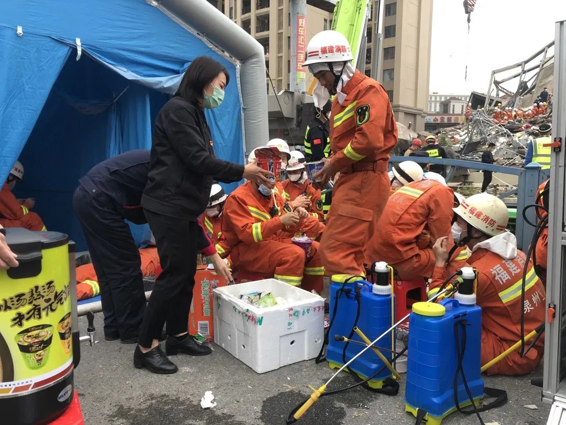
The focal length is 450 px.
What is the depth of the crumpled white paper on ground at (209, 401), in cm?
237.9
